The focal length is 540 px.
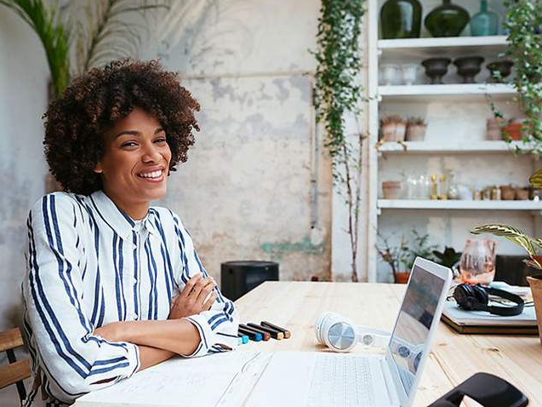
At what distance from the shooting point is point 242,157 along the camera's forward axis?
176 inches

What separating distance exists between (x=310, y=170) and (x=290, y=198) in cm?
28

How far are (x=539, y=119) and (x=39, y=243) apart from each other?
3.73 metres

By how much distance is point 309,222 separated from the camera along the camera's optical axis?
14.3 feet

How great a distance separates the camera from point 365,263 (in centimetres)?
419

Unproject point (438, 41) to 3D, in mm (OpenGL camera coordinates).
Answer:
(1251, 1209, -4002)

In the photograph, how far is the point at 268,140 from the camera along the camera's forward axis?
174 inches

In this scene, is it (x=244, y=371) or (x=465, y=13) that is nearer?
(x=244, y=371)

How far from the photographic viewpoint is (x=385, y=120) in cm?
417

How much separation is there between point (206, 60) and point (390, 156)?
173 centimetres

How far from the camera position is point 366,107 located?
165 inches

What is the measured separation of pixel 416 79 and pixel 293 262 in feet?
5.92

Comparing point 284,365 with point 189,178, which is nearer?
point 284,365

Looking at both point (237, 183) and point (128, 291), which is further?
point (237, 183)

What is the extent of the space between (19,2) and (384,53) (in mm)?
2680

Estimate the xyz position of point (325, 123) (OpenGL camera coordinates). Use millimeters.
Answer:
(433, 639, -4282)

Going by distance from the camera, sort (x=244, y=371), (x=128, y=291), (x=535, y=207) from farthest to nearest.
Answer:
(x=535, y=207), (x=128, y=291), (x=244, y=371)

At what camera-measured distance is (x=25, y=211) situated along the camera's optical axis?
164 inches

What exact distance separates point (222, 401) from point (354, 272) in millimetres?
3396

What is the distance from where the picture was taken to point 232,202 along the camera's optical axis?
176 inches

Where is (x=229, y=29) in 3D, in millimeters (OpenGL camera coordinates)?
(-345, 1447, -4520)

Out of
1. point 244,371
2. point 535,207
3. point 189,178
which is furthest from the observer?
point 189,178

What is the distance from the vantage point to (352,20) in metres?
4.12
